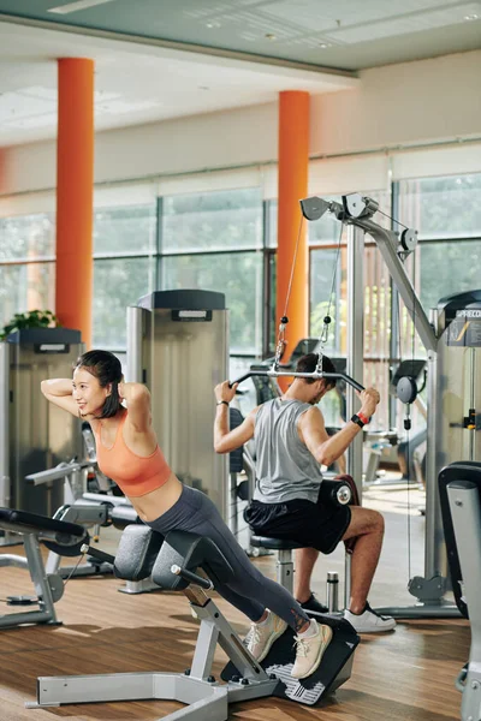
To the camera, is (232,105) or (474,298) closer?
(474,298)

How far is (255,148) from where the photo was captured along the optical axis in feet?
35.2

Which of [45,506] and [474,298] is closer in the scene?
[474,298]

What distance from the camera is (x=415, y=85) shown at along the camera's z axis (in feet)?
30.5

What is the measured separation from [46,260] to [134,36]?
5501mm

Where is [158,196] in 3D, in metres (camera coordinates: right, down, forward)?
(-0.91, -1.81, 12.02)

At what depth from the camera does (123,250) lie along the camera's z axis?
12.7m

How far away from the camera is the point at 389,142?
9.55m

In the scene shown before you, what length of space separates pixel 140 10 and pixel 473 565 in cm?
574

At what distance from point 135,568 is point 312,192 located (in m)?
7.25

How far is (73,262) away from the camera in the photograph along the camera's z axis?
856cm

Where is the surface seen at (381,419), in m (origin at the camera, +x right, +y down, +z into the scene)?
(1.28, 0.54, 9.83)

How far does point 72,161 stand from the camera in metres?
8.65

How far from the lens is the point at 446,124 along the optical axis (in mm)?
9117

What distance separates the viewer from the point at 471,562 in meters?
3.14

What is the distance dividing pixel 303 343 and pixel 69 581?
3.96m

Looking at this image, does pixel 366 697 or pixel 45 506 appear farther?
pixel 45 506

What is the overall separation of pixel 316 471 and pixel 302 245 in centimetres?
600

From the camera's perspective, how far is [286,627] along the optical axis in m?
3.91

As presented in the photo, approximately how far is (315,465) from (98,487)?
1862mm

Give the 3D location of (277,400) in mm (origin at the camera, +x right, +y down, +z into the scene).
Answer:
(147, 162, 4375)

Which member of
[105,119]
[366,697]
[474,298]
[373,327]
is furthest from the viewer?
[105,119]

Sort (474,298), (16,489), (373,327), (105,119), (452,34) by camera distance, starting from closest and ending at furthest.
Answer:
(474,298) → (16,489) → (452,34) → (373,327) → (105,119)
